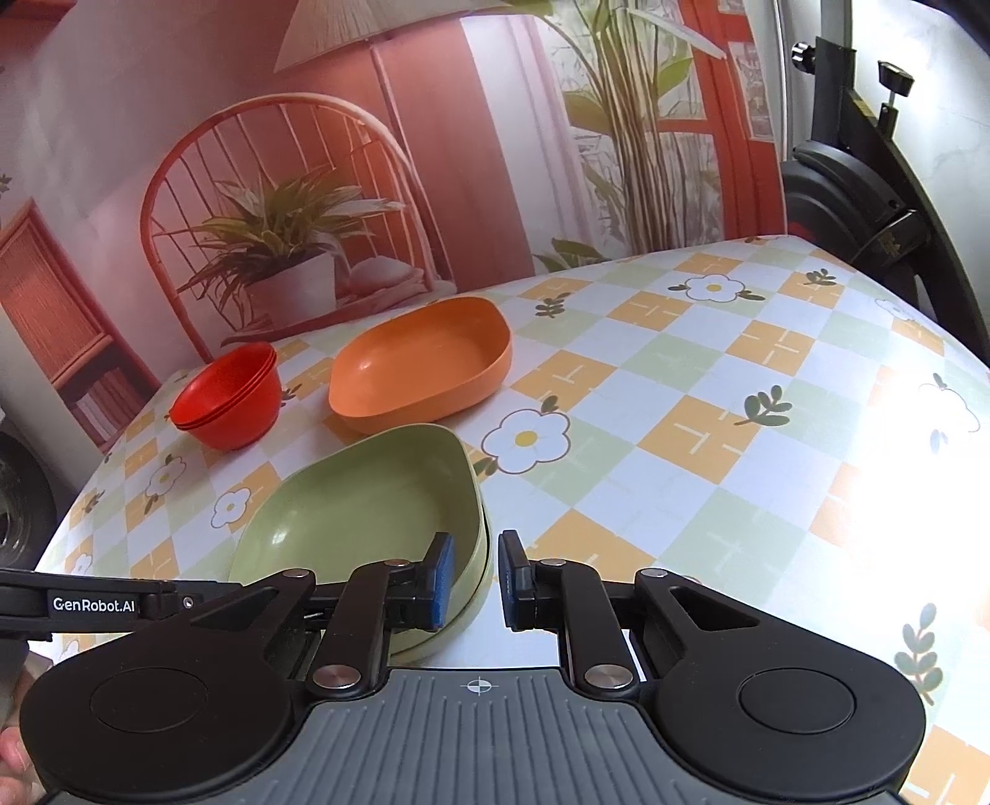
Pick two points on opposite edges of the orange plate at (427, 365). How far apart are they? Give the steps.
True size: about 14.7 cm
Edge pixels: (330, 403), (509, 331)
Size in the image = sqrt((509 - 330)^2 + (403 - 331)^2) = 193 px
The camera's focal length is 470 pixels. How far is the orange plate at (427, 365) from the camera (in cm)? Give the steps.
Distance from the camera = focal length * true size / size in the image = 470 * 14.7 / 193 = 35.8 cm
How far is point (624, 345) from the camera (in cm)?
33.5
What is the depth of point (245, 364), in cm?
42.1
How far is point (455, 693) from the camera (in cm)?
5.4
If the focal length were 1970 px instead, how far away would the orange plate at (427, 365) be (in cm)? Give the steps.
Distance from the camera = focal length * true size / size in the image = 1970 * 14.7 / 193 = 150.0 cm
